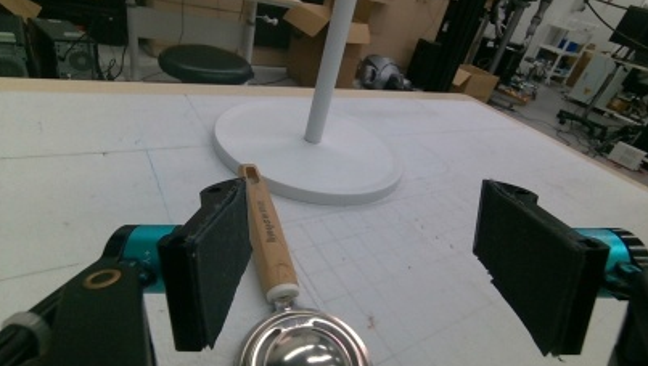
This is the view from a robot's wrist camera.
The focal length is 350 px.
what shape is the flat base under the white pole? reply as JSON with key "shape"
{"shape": "round disc"}

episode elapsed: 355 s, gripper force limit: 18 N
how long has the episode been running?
The episode has been running for 355 s.

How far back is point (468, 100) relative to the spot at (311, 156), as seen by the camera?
440 mm behind.

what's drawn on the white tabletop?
There are thin, faint lines on it, some crossing to form a grid.

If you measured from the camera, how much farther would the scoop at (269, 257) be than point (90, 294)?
It's 156 mm deeper.

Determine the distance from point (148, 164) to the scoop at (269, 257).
155 mm or so.

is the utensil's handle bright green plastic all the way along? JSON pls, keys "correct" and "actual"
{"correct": false, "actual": "the handle is brown and looks like wood, with a pale collar near the metal end"}

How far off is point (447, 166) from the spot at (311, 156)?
approx 185 mm

